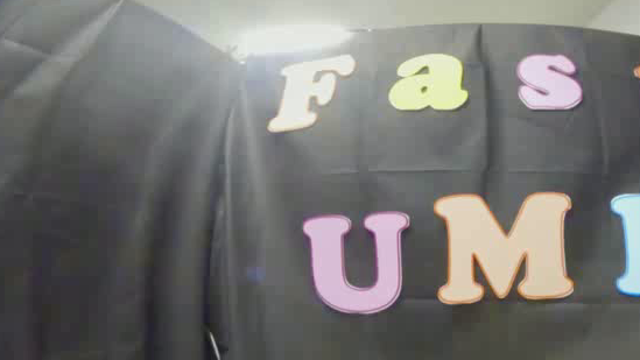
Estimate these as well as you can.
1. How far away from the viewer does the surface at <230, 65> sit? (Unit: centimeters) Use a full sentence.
In camera coordinates, the surface at <230, 65> has a depth of 146.1 cm.
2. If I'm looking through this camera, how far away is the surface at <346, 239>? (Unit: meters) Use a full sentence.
The surface at <346, 239> has a depth from the camera of 1.074 m.
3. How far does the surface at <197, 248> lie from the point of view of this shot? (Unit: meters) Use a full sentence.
In camera coordinates, the surface at <197, 248> has a depth of 1.138 m.
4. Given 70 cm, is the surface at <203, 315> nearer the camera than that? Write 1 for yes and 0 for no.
0
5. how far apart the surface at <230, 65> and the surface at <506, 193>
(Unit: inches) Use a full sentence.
The surface at <230, 65> and the surface at <506, 193> are 46.0 in apart.
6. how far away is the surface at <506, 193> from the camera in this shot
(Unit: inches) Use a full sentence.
The distance between the lens and the surface at <506, 193> is 36.4 in.
